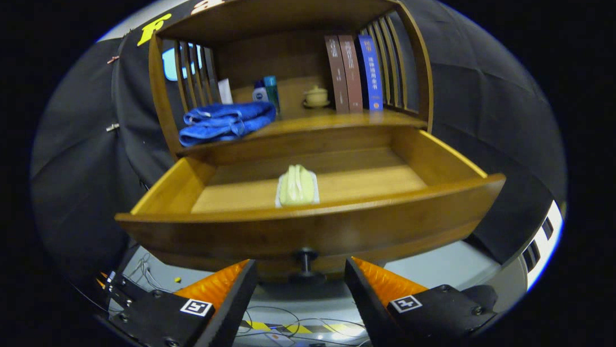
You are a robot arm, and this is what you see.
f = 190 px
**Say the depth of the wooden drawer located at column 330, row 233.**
142 millimetres

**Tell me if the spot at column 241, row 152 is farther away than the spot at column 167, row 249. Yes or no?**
yes

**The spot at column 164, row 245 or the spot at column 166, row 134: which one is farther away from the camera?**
the spot at column 166, row 134

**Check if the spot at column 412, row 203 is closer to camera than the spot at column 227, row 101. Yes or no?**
yes

